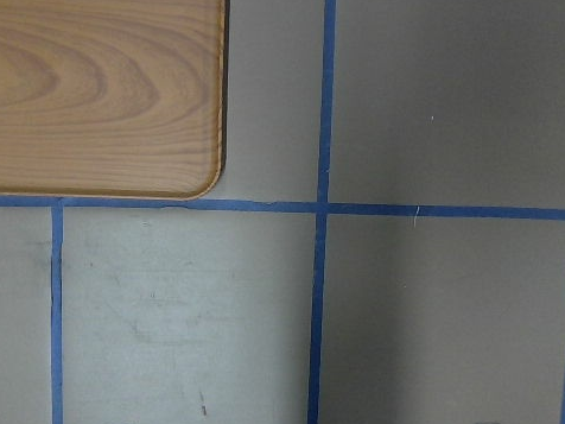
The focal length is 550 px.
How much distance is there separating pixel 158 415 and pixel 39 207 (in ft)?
0.728

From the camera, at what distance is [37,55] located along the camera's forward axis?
484 mm

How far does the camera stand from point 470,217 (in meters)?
0.512

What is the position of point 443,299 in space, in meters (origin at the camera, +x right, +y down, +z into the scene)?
(0.149, 0.082, 0.515)

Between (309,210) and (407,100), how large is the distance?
0.132 metres

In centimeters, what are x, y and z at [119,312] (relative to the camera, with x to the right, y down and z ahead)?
(-15.1, 9.3, 49.9)

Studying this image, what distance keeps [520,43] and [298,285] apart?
293mm

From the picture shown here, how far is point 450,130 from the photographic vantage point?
1.666ft

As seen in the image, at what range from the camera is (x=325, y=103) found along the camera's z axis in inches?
19.71

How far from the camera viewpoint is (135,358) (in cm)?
50.2

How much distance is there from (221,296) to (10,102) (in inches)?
10.07

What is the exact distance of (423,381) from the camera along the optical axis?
1.697 ft

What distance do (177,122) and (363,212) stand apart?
18.6 centimetres

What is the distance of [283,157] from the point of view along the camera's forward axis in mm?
501

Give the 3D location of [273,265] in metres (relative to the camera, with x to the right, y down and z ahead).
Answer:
(-0.008, 0.049, 0.505)

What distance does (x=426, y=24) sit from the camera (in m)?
0.502

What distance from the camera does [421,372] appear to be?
517mm

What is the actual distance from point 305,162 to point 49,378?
31.2 centimetres
